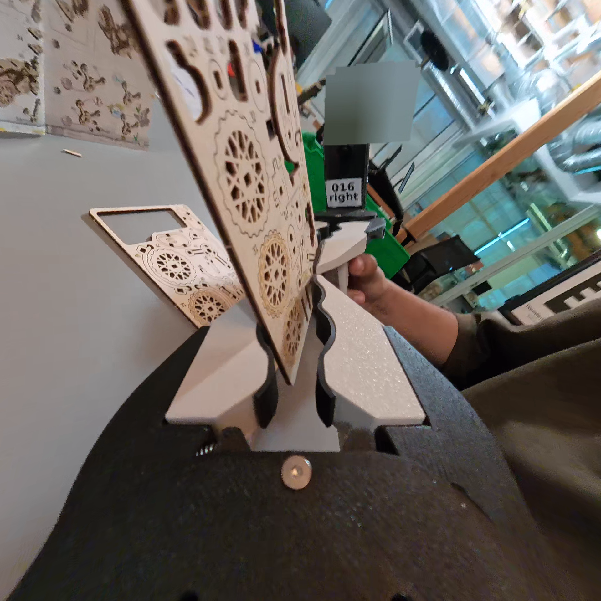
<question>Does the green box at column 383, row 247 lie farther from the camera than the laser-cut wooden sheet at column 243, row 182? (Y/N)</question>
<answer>Y</answer>
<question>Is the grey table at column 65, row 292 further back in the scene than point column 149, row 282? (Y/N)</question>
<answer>N</answer>
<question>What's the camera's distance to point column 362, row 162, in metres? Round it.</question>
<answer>Maybe 0.25 metres.</answer>
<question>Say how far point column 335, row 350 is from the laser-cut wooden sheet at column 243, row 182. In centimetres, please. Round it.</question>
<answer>Best guess: 6 centimetres.</answer>
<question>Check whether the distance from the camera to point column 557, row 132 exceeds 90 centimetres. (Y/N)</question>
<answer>Y</answer>
